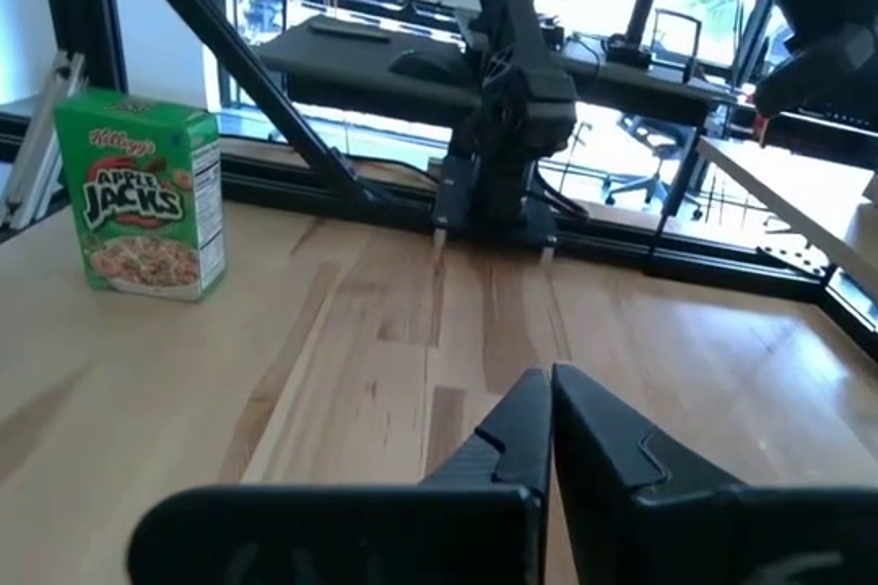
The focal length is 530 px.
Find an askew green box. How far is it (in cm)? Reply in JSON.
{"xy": [139, 143], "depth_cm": 30.4}
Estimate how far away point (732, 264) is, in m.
0.573
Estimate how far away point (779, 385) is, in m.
0.424
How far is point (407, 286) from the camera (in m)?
0.435
